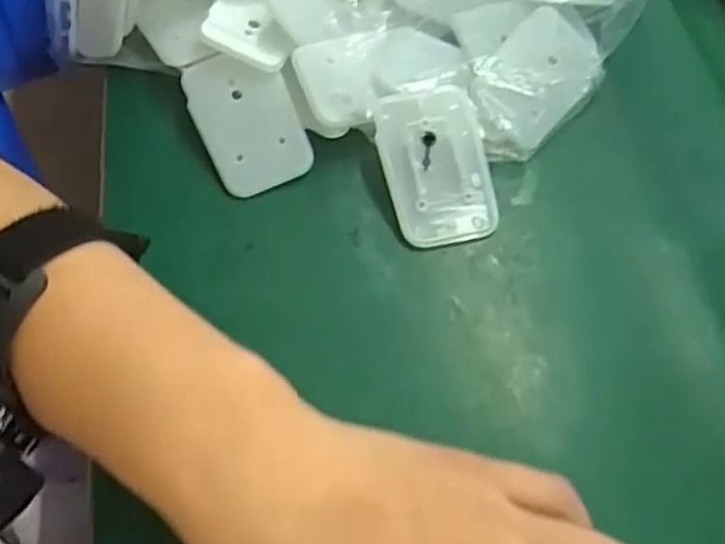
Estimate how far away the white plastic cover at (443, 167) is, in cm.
32.9
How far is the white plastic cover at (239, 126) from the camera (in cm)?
34.8
